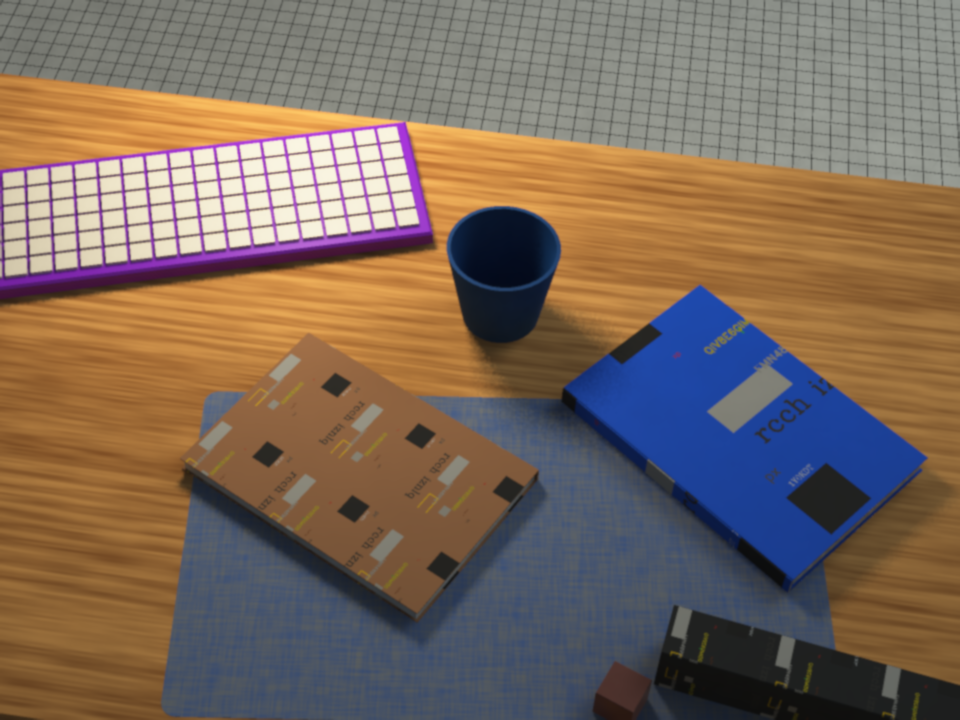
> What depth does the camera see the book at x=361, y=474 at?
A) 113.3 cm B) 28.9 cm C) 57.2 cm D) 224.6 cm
A
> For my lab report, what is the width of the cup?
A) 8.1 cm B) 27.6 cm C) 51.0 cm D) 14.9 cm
A
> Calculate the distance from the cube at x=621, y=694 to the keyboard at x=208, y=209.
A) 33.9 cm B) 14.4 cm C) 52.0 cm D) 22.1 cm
C
